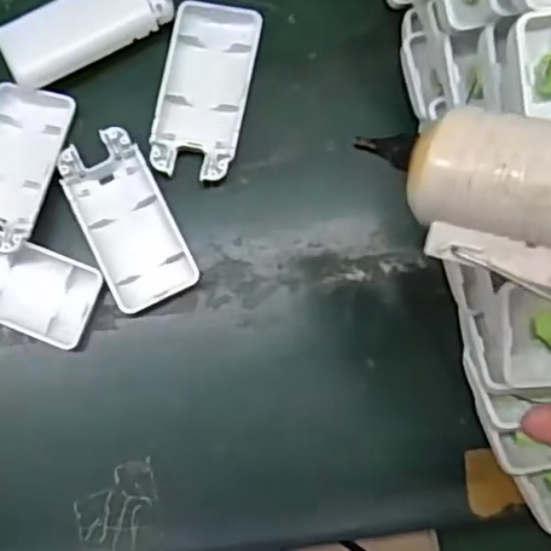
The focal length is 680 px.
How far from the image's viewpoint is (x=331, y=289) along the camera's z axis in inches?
14.42

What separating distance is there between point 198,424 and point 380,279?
0.12 m

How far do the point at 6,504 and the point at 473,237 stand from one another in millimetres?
264

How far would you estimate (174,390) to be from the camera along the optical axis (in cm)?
34.7

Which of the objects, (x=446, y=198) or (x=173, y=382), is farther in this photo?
(x=173, y=382)

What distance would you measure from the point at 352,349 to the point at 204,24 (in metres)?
0.19

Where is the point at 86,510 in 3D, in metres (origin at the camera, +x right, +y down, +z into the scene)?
(-0.098, 0.123, 0.337)

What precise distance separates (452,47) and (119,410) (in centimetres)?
23.3

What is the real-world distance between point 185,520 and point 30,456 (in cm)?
8.8

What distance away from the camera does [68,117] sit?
0.35 metres

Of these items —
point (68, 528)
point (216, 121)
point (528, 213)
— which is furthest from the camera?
point (216, 121)

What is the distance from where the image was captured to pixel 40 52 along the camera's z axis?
348 millimetres

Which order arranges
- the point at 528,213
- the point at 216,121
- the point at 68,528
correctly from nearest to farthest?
the point at 528,213 < the point at 68,528 < the point at 216,121

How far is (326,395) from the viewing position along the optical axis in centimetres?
36.1

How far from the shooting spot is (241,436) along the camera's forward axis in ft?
1.14

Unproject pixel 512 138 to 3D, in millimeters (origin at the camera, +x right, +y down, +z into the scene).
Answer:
(67, -39, 215)

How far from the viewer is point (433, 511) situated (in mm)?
357

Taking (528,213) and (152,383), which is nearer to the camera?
(528,213)

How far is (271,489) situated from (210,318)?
0.09 metres

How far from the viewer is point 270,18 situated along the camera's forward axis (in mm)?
387

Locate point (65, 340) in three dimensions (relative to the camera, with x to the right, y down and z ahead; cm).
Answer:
(-10.8, 3.3, 33.6)

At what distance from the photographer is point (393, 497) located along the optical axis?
1.177 feet

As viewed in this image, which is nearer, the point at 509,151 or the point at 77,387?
the point at 509,151
